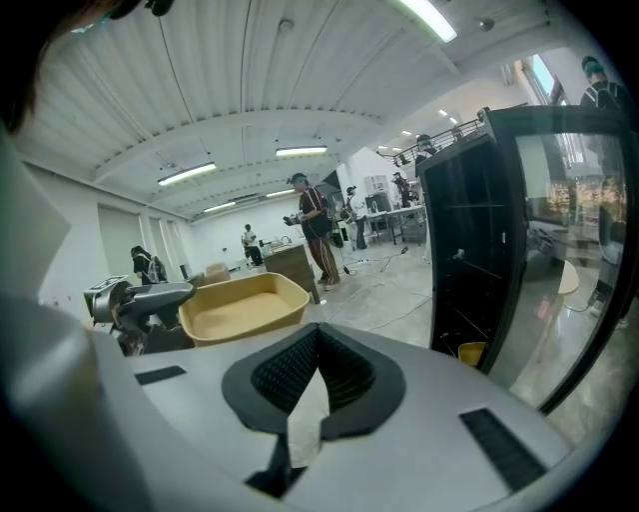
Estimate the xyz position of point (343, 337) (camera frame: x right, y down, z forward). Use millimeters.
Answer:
(15, 52, 83)

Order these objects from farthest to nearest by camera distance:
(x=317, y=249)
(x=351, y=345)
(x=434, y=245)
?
(x=317, y=249)
(x=434, y=245)
(x=351, y=345)

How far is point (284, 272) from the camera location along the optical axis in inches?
58.35

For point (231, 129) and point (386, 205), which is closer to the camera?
point (231, 129)

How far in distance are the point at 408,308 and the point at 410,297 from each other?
173 mm

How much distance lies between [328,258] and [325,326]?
187.4cm

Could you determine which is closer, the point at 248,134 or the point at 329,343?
the point at 329,343

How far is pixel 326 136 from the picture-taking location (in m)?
2.714

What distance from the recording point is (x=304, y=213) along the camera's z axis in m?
1.818

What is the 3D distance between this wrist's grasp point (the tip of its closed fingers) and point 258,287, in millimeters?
178

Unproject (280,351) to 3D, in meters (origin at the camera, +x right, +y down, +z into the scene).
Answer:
(-0.020, 0.052, 0.069)

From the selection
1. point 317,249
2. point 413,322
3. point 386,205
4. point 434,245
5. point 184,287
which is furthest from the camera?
point 386,205

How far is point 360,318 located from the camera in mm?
1253

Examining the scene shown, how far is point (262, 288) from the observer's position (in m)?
0.258

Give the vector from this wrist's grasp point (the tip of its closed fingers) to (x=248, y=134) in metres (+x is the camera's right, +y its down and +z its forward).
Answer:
(-1.171, -1.977, 1.908)

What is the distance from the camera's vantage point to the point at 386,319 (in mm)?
1130

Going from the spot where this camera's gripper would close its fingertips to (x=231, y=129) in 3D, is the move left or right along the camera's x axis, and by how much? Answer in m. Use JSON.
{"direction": "left", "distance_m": 1.331}

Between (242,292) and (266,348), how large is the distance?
194 millimetres

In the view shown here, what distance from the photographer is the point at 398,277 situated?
1735 mm

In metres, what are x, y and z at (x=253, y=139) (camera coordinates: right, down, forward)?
(-1.163, -1.955, 2.194)

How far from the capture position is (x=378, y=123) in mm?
2372

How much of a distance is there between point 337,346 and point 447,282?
24.61 inches

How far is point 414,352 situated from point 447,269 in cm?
59.2

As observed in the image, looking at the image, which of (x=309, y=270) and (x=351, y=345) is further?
(x=309, y=270)

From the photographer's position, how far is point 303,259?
1563 mm

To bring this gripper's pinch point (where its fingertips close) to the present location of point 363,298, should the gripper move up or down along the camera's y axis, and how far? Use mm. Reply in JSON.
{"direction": "down", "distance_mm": 459}

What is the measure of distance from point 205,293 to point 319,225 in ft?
5.566
